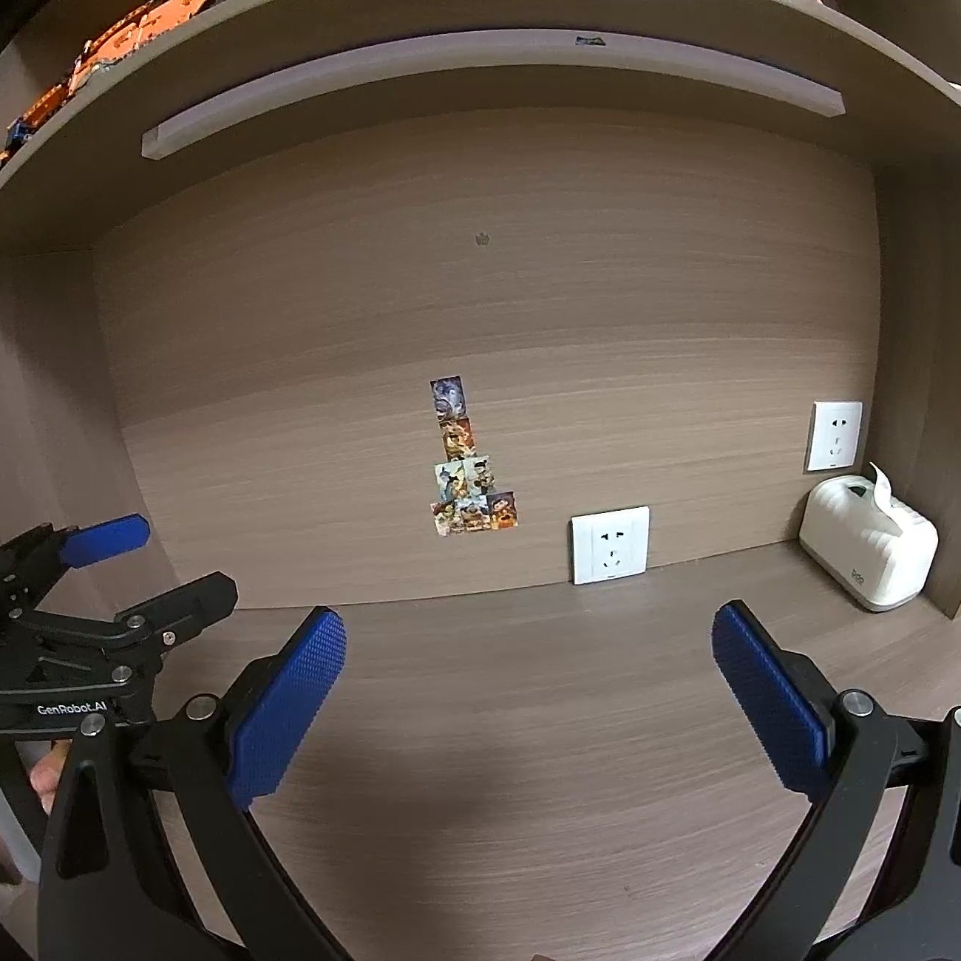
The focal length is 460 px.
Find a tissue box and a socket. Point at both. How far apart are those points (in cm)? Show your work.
Tissue box: pixel (870, 549), depth ≈ 36.8 cm
Socket: pixel (608, 545), depth ≈ 47.7 cm
Gap in the image plane ≈ 26.8 cm
Depth gap = 47.7 - 36.8 = 10.9 cm
Total distance = sqrt(gap in the image plane^2 + depth gap^2) = sqrt(26.8^2 + 10.9^2) = 28.9 cm
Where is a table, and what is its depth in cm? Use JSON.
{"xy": [529, 740], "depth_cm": 32.0}
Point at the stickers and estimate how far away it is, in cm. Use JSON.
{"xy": [466, 461], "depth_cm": 43.3}
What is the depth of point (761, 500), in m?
0.48
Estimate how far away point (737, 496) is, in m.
0.48
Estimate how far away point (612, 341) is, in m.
0.40
